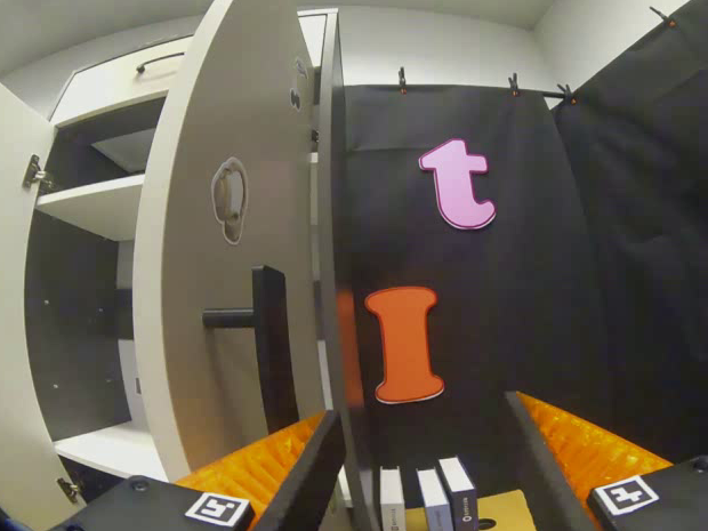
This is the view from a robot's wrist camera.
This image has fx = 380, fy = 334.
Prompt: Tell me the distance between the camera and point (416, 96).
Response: Approximately 39 inches

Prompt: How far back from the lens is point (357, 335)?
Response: Approximately 32 inches

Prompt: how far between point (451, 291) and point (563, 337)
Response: Approximately 13 inches

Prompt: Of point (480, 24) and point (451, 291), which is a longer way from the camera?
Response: Point (480, 24)

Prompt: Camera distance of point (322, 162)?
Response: Approximately 16 inches

